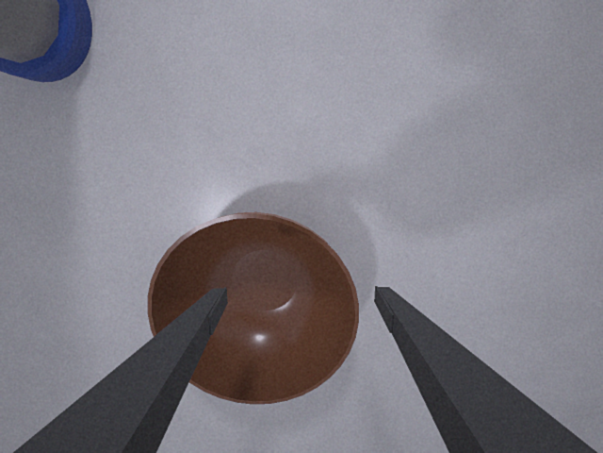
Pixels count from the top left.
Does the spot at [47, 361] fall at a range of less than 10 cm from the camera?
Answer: Nope.
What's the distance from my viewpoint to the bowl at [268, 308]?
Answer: 27.9 cm.
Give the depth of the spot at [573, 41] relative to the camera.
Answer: 22.6 cm.
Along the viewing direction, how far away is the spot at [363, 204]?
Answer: 25.8 cm.
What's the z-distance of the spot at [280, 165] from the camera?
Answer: 25.0 cm.
